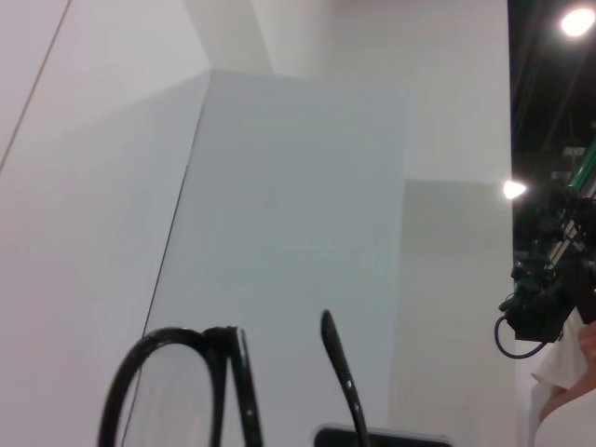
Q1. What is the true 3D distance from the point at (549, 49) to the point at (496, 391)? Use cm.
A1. 277.3 centimetres.

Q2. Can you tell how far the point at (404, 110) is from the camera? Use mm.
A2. 1006 millimetres.

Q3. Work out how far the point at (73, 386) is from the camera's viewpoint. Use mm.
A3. 676 millimetres.

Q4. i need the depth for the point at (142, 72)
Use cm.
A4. 81.7 centimetres.

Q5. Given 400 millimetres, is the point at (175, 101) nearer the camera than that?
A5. No.

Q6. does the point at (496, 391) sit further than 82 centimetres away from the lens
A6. Yes.

